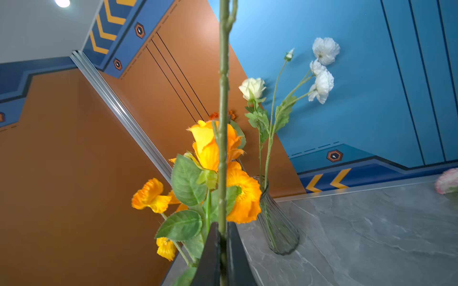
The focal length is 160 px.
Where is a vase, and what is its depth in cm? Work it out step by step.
Position in the image: (280, 230)
Opposite edges: (261, 227), (284, 213)
Span in pixels = sqrt((284 - 261)**2 + (227 - 213)**2) = 27 px
Real span ~ 7.7 cm
Depth = focal length * real span / span in pixels = 160 * 7.7 / 27 = 45.6 cm
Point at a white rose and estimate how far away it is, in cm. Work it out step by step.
Position in the image: (252, 84)
Opposite edges: (240, 90), (265, 87)
Span in pixels = sqrt((265 - 240)**2 + (90 - 87)**2) = 25 px
Real span ~ 7.5 cm
Depth = focal length * real span / span in pixels = 160 * 7.5 / 25 = 48.0 cm
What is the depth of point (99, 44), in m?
0.669
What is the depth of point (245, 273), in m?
0.060
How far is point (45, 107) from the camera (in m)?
0.596
